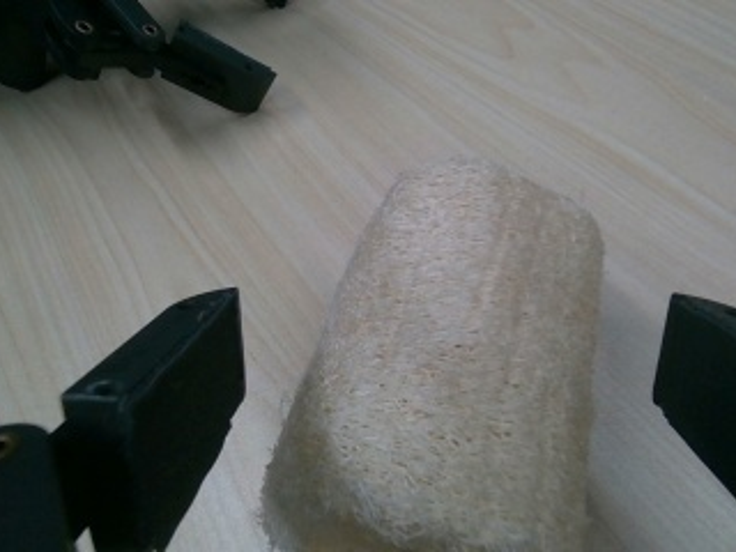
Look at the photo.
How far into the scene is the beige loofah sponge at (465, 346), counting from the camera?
8.9 cm from the camera.

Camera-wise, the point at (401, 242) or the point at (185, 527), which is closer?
The closer one is the point at (401, 242).

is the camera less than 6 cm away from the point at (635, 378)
No.

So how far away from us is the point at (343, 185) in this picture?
Roughly 19.4 cm from the viewpoint.

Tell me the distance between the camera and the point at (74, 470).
6.1 cm or so.

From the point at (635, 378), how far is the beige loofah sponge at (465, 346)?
Around 7.6 cm.

